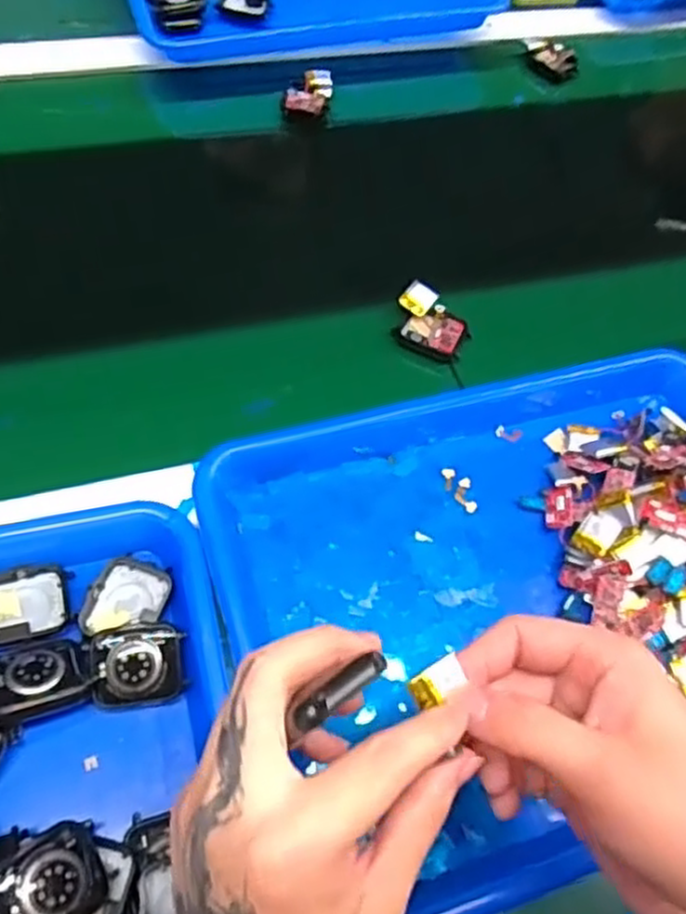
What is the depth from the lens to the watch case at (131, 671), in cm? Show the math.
Edges: (89, 666), (183, 666)
True size across the view ≈ 4.5 cm
Apparent size = 183 − 89 = 94 px
Focal length ≈ 730 px
Distance from the camera = focal length × true size ÷ apparent size = 730 × 4.5 ÷ 94 = 34.9 cm
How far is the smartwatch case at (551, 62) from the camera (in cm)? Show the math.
Edges: (526, 61), (578, 61)
True size across the view ≈ 4.9 cm
Apparent size = 578 − 526 = 52 px
Distance from the camera = focal length × true size ÷ apparent size = 730 × 4.9 ÷ 52 = 68.8 cm
